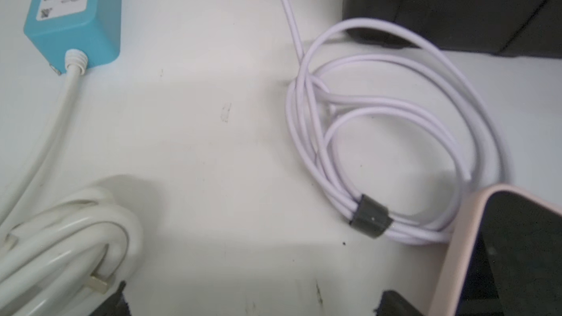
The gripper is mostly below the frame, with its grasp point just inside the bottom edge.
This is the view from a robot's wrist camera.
1. left/right distance from the fingertips to the phone at (535, 301)
right by 0.10 m
2. L/R offset to the blue power strip at (74, 11) from the tips?
left by 0.12 m
3. Looking through the gripper camera, what's the vertical distance between the gripper's aim line and the blue power strip at (74, 11)?
up by 0.09 m
4. how far is the blue power strip at (74, 11) in front of gripper along the direction its pointing
~0.14 m
